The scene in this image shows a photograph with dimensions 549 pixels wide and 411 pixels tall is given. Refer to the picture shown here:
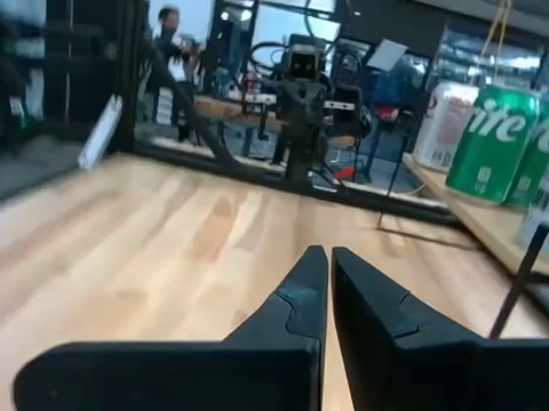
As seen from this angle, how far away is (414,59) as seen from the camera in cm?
410.9

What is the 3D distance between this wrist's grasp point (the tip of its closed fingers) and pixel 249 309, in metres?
0.281

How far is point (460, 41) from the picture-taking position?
401.1 centimetres

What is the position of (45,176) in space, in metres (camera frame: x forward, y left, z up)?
(0.580, 0.344, 0.044)

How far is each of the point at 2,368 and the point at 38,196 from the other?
30.3 centimetres

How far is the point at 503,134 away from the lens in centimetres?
35.5

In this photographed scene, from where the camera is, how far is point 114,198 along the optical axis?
0.556m

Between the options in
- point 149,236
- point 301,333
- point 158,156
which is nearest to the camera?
point 301,333

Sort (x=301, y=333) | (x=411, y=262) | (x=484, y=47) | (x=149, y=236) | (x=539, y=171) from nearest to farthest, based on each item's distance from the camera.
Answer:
(x=301, y=333) → (x=539, y=171) → (x=149, y=236) → (x=411, y=262) → (x=484, y=47)

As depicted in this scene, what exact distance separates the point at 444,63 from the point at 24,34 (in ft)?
14.104

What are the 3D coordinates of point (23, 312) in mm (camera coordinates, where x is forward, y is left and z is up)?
(317, 205, -88)

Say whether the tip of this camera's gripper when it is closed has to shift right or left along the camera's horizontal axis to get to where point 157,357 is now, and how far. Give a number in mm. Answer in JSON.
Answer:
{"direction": "left", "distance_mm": 29}

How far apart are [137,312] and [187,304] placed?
4.4 centimetres

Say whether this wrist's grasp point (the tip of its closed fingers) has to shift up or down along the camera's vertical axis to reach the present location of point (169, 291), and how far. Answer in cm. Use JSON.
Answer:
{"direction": "down", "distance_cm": 6.8}

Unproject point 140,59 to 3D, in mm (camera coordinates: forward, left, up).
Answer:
(744, 263, 287)

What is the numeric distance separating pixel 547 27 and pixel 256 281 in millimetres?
4959

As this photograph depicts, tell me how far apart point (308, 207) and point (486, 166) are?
0.359 metres

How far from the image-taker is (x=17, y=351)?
28.2 centimetres

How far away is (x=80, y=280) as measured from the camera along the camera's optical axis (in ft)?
1.201

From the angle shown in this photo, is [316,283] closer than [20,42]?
Yes

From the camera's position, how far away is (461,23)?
3.955m

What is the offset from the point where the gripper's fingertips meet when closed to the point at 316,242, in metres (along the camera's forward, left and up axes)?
(0.436, -0.044, -0.037)

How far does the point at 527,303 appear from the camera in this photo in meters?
0.495

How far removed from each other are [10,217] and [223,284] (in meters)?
0.265

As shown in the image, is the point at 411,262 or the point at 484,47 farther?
the point at 484,47

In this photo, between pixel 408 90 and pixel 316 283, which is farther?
pixel 408 90

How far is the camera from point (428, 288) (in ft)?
1.571
